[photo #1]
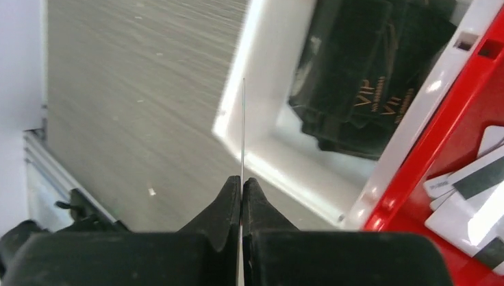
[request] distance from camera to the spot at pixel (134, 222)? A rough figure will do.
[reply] 457mm
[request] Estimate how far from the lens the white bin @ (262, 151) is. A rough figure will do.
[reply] 253mm
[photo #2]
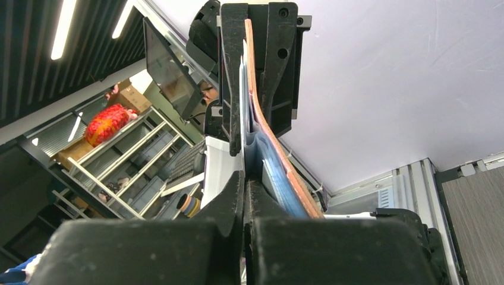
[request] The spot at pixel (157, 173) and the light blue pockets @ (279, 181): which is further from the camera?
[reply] the spot at pixel (157, 173)
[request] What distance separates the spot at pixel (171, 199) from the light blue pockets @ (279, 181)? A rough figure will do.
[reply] 3921mm
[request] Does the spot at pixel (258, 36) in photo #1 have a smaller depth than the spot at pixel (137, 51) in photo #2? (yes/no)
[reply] yes
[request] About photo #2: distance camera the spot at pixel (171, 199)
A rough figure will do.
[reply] 3771mm
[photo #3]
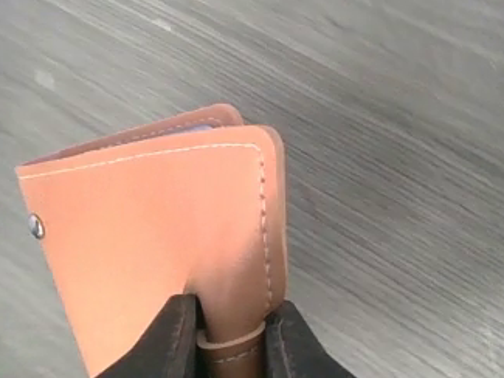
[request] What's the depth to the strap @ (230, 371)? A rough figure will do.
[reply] 127mm
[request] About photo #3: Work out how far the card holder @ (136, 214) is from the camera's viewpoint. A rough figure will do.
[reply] 142mm
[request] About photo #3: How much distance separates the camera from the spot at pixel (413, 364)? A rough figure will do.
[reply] 241mm
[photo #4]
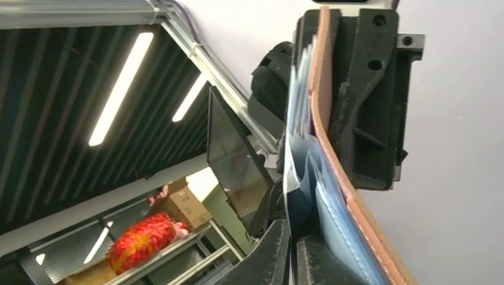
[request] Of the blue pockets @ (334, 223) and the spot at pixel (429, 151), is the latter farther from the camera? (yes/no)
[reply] yes
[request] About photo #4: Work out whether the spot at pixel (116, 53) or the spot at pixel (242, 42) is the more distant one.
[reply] the spot at pixel (116, 53)
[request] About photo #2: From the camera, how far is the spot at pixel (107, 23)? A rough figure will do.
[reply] 3234mm
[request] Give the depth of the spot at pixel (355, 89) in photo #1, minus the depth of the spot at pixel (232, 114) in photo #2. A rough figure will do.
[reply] 54mm
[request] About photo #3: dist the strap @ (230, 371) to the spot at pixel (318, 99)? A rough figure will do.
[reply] 143mm
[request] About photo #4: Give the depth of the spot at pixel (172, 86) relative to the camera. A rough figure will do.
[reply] 3713mm
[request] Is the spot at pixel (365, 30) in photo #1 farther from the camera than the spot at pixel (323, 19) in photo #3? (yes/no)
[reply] no
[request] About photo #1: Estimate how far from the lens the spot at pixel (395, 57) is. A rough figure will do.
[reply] 199mm
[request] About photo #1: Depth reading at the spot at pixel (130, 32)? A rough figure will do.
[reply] 372mm
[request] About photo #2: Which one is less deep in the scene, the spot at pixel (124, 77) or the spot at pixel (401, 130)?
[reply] the spot at pixel (401, 130)
